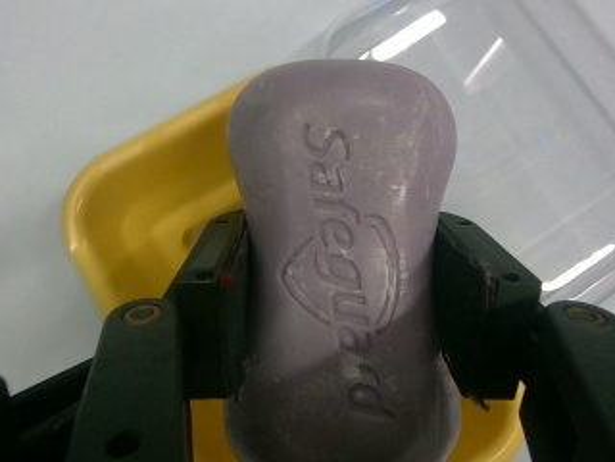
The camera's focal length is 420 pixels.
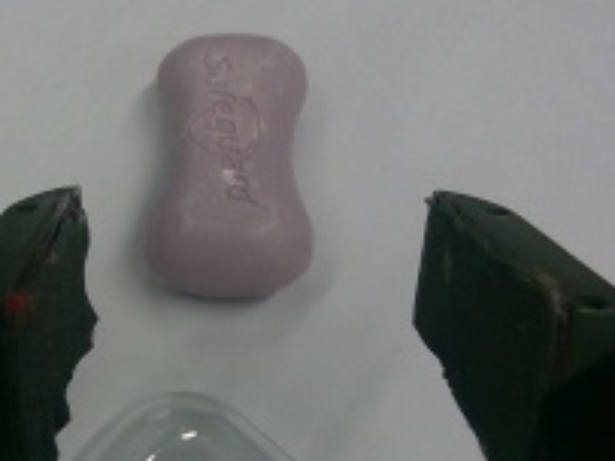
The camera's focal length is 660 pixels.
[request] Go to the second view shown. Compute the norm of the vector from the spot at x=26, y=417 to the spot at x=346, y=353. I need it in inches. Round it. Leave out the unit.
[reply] 6
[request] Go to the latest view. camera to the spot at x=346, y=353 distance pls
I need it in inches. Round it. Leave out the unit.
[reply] 8
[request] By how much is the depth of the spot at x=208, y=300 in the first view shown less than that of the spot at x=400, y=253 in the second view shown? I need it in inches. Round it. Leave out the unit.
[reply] 6
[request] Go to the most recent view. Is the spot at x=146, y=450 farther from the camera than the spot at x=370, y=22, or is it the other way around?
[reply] spot at x=370, y=22
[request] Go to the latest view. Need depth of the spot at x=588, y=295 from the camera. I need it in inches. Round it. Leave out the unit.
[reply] 3
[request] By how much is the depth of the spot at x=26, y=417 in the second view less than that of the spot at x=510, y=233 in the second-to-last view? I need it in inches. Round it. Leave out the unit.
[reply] 3
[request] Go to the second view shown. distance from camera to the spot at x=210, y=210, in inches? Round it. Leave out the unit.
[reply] 7
